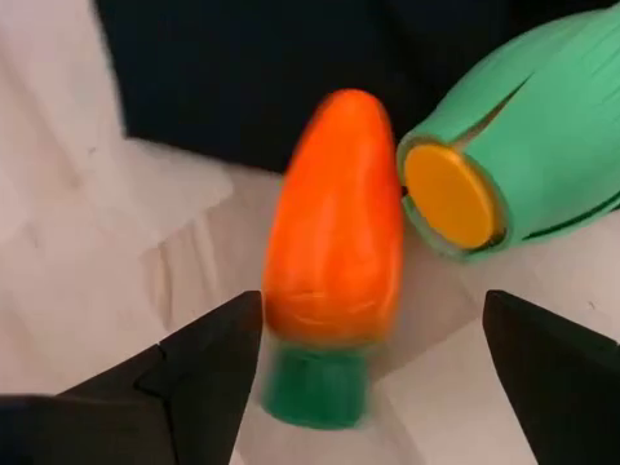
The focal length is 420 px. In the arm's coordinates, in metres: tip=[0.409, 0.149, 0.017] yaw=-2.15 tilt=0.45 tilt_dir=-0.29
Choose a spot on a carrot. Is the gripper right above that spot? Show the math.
Carrot: pixel (330, 251)
Going straight down, the gripper lands at: (380, 307)
Error right in the picture ≈ -0.012 m
Error up in the picture ≈ 0.014 m
Picture right, in the arm's axes = (cos(yaw), sin(yaw)) = (cos(-2.15), sin(-2.15)) = (-0.547, -0.837)
Picture up, in the arm's axes = (-sin(yaw), cos(yaw)) = (0.837, -0.547)
Move = error right × picture right + error up × picture up = -0.012 × (-0.547, -0.837) + 0.014 × (0.837, -0.547) = (0.018, 0.002) m
Target = tip + move = (0.409, 0.149) + (0.018, 0.002) = (0.427, 0.151) m
Distance to move = √(0.018² + 0.002²) = 0.018 m
Lined up (within 0.02 m)? 0.018 < 0.02, so yes
